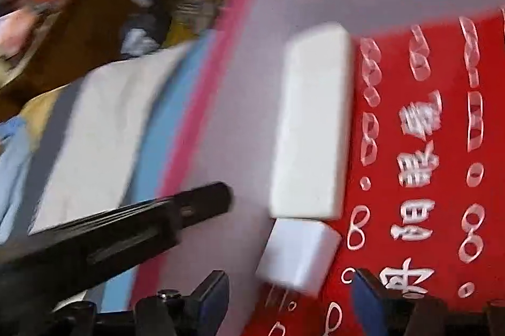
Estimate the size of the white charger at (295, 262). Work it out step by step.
Actual size ≈ 4.3 cm
Endpoints: (285, 289), (312, 220)
Size in the image = sqrt((312 - 285)^2 + (289 - 220)^2) = 74 px
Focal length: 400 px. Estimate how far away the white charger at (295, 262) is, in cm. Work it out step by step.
Distance = focal length * actual size / size in the image = 400 * 4.3 / 74 = 23.2 cm
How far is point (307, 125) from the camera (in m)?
0.27
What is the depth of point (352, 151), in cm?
26.2
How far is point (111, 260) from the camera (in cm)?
14.4
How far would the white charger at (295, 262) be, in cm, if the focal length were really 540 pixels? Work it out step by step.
Distance = focal length * actual size / size in the image = 540 * 4.3 / 74 = 31.4 cm
